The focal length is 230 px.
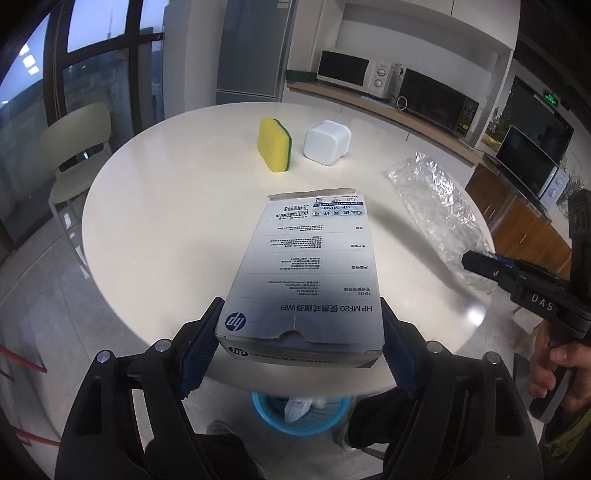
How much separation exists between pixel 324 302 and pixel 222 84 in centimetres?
167.8

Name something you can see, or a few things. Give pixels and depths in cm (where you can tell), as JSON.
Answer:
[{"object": "round white table", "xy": [177, 207], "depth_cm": 23.4}, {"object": "white plastic container", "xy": [327, 140], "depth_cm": 32.7}, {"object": "pale chair", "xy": [74, 155]}, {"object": "blue waste basket", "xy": [299, 414], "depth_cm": 52.0}]

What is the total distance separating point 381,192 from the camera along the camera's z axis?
1.079 ft

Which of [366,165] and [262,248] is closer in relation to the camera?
[262,248]

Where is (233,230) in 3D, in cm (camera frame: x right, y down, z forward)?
(-6.6, -1.4, 22.4)

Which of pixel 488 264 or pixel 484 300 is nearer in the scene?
pixel 488 264

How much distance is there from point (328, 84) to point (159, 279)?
5.097ft

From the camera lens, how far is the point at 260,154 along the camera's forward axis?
1.146 feet

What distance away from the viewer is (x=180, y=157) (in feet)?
1.037

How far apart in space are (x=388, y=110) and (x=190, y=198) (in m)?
1.121

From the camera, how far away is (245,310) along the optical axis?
100 mm

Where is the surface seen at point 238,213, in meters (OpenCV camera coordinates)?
(-0.066, -0.034, 0.243)

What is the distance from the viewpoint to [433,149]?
93.7 centimetres

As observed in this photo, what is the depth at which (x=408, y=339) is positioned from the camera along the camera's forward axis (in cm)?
7.6

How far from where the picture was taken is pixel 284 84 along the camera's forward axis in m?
1.161

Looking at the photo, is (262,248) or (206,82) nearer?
(262,248)

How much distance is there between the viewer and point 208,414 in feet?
1.961

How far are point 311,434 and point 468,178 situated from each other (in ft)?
4.173
